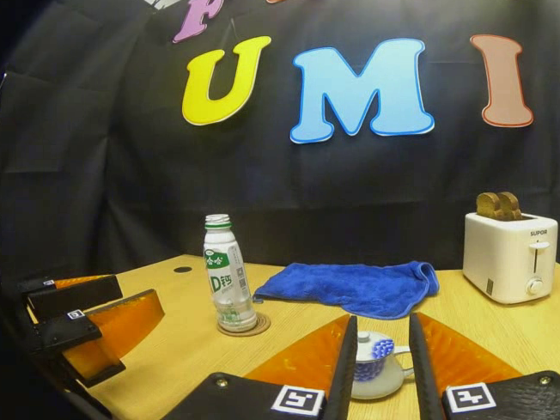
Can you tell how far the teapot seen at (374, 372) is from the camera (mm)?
About 195 millimeters.
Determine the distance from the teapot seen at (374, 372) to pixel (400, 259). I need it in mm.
About 491 millimeters.
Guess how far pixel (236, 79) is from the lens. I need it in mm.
About 746 millimeters.
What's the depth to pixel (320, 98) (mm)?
About 670 millimeters.
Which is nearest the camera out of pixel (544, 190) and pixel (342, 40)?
Pixel (544, 190).
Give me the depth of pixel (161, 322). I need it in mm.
About 422 millimeters.
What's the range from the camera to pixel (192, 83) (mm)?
About 816 millimeters.
